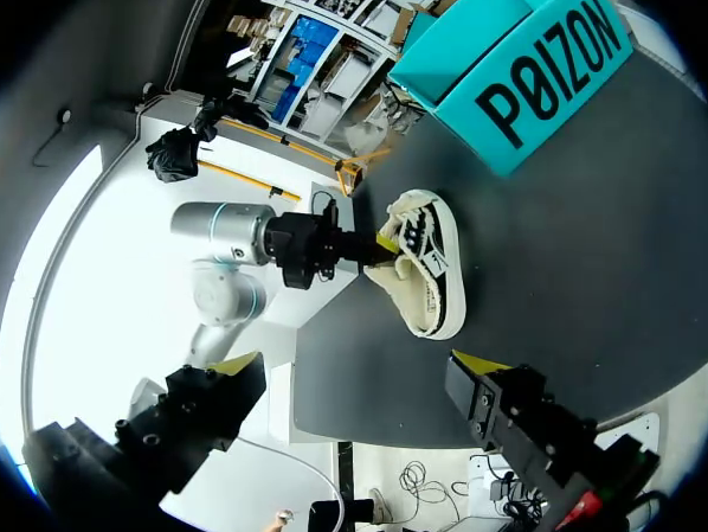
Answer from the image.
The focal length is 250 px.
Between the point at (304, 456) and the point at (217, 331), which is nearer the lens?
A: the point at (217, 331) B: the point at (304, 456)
A: the point at (217, 331)
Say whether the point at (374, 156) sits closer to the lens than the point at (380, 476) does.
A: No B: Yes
A: No
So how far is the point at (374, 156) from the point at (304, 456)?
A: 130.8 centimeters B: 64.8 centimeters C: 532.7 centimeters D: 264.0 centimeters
D: 264.0 centimeters
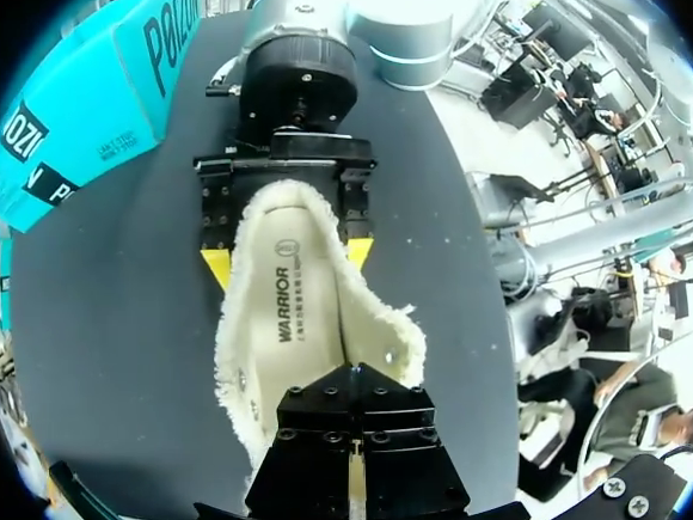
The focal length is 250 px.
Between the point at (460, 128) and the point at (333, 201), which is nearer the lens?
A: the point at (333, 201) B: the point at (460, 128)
A: the point at (333, 201)
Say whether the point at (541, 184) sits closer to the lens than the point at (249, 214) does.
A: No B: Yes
A: No
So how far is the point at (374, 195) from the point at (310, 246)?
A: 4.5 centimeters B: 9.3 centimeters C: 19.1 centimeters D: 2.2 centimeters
B: 9.3 centimeters
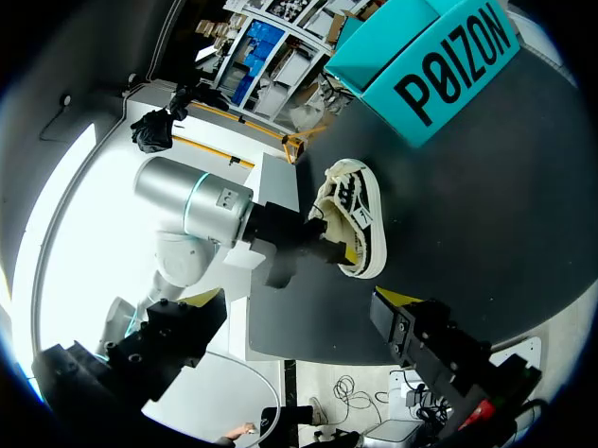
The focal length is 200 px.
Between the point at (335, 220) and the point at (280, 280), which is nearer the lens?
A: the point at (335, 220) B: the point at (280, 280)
B: the point at (280, 280)
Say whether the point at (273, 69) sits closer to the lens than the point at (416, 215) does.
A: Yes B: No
B: No
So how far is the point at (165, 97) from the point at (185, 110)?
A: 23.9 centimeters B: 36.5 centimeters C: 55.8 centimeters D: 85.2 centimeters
C: 55.8 centimeters
